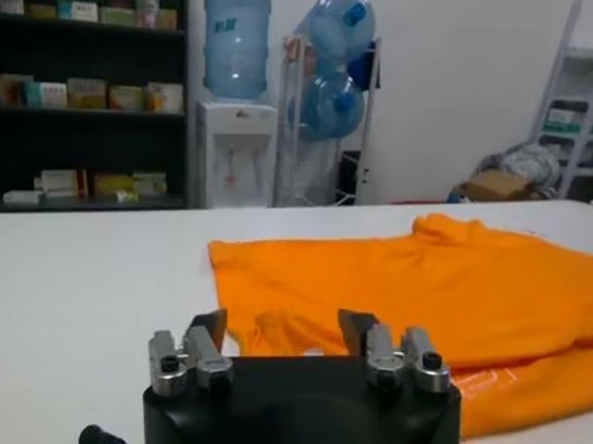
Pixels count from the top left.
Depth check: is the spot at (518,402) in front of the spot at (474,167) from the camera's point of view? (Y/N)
Y
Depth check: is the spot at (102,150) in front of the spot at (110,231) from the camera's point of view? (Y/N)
N
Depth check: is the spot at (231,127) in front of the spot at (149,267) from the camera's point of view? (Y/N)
N
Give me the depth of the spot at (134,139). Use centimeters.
Depth: 173 centimeters.
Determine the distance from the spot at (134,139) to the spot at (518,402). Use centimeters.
I get 176 centimeters.
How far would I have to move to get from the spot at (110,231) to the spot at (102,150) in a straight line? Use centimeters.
The distance is about 136 centimeters.
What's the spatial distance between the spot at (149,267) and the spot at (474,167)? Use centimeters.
It comes to 238 centimeters.
